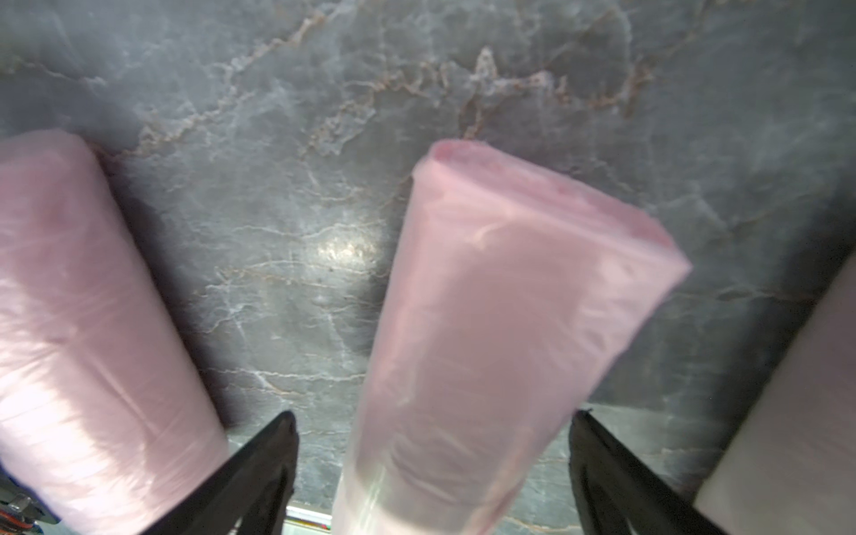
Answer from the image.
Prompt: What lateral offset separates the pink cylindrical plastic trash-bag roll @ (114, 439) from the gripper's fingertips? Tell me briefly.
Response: It comes to 0.101 m to the left.

